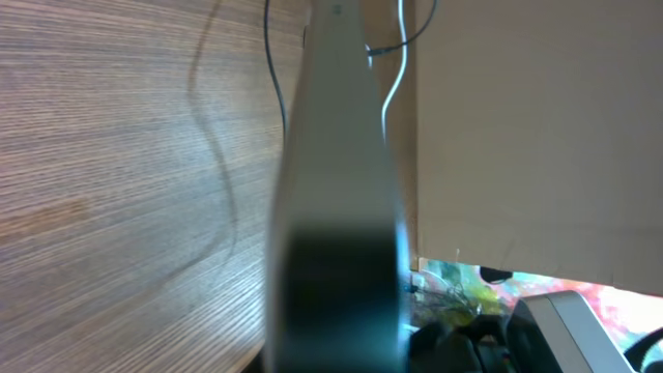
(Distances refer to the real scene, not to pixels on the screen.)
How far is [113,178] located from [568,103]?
79.3cm

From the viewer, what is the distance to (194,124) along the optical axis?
0.318 metres

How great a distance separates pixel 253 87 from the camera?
1.240 ft

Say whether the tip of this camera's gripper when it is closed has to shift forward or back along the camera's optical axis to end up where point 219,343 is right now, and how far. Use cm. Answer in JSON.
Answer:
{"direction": "back", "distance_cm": 2.7}

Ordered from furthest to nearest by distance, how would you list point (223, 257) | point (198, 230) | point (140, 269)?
point (223, 257) > point (198, 230) > point (140, 269)

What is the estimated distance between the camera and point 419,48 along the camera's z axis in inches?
31.60

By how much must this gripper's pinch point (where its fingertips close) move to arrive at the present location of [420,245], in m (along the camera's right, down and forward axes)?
(0.248, 0.128, 0.850)

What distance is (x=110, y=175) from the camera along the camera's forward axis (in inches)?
10.19

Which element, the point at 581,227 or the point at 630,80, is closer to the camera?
the point at 630,80

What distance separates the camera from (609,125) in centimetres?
65.6

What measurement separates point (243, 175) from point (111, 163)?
5.44 inches

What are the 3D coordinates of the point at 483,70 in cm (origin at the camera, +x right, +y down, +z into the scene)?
(33.6, -25.9, 74.3)

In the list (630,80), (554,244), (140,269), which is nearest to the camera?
(140,269)

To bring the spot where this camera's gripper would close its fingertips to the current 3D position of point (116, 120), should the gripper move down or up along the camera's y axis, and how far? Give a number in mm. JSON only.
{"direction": "up", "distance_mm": 86}

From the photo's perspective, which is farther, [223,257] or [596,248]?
[596,248]

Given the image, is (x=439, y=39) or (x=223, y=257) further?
(x=439, y=39)

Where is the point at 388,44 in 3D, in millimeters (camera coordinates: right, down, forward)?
(114, -288, 673)

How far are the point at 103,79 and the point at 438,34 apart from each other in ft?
2.362

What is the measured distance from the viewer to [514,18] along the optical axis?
0.686m

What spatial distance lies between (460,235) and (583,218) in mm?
267

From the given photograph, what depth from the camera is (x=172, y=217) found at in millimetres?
306

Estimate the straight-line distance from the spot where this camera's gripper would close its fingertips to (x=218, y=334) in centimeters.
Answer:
3.6

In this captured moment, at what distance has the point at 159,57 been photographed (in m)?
0.284

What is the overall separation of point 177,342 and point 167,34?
28.4 cm

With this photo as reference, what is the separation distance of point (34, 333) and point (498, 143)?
81.9 centimetres

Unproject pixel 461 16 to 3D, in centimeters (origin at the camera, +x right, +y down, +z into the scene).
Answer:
(28.5, -37.7, 73.4)

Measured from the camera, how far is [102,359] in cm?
26.4
